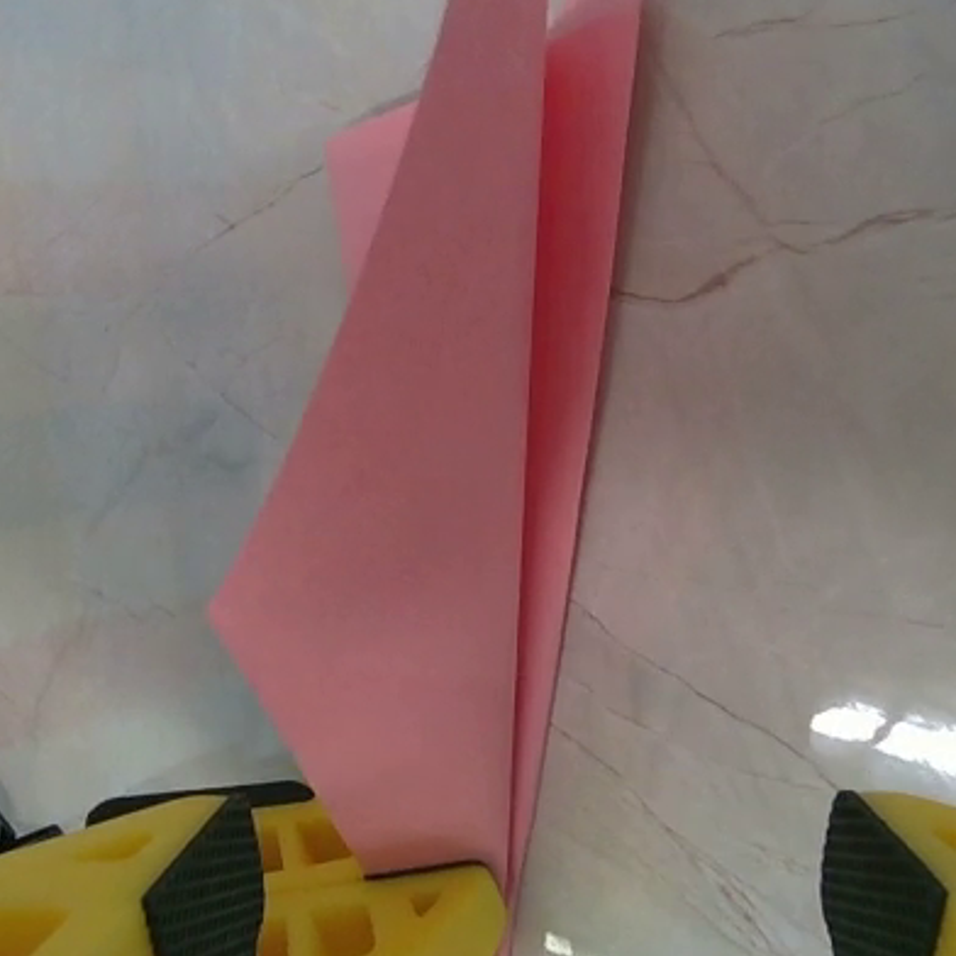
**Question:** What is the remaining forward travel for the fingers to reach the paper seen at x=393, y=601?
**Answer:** Approximately 0.049 m.

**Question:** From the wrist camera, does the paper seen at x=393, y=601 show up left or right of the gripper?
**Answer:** Left.

